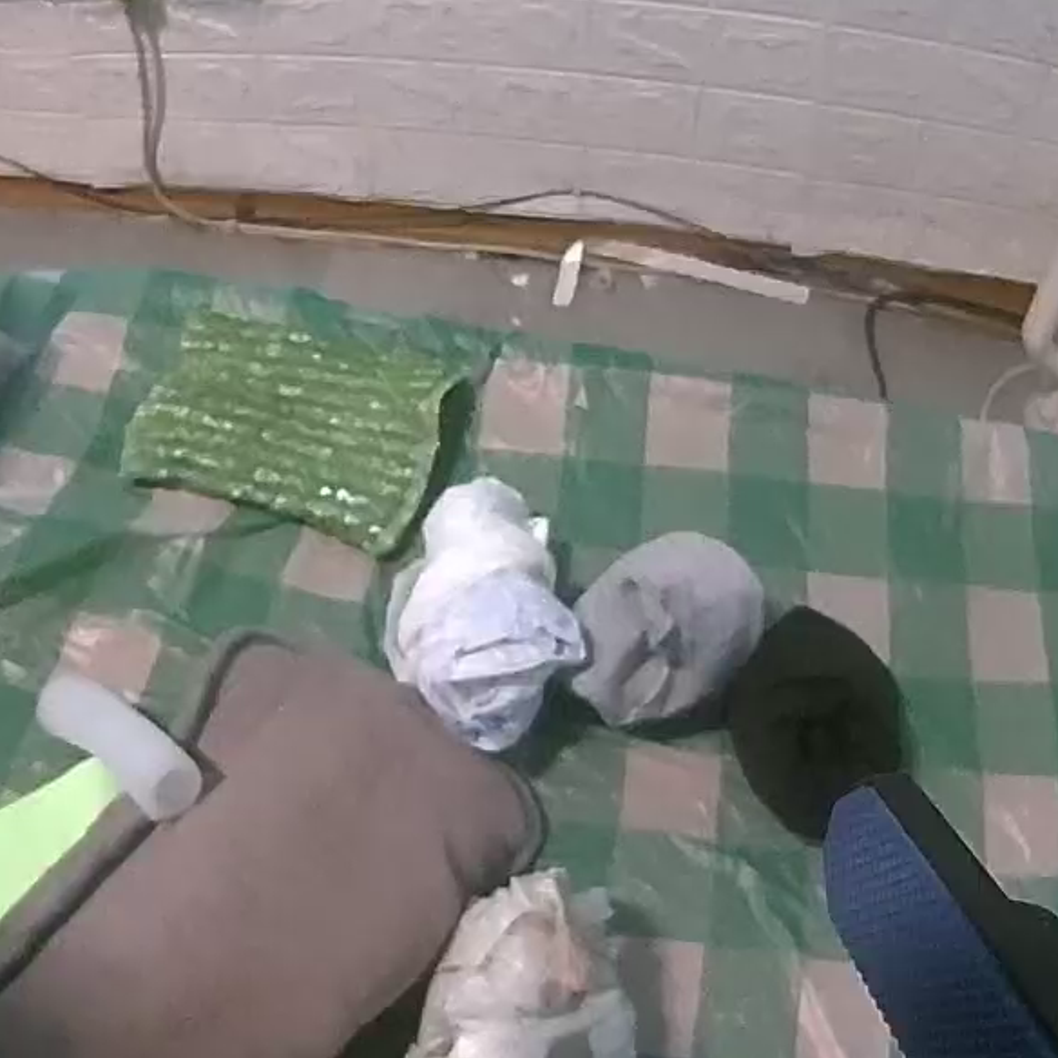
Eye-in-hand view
Input: To switch this shot from landscape to portrait, suppose you rotate it a quarter turn to the right, clockwise. Would the grey sock ball @ (671, 631) then sit below or above the grey beanie @ (272, 906)?
Output: below
Input: If a tool sweeps the grey beanie @ (272, 906) rightward in the camera image, does the grey beanie @ (272, 906) get closer to the black sock ball @ (814, 698)?
Output: yes
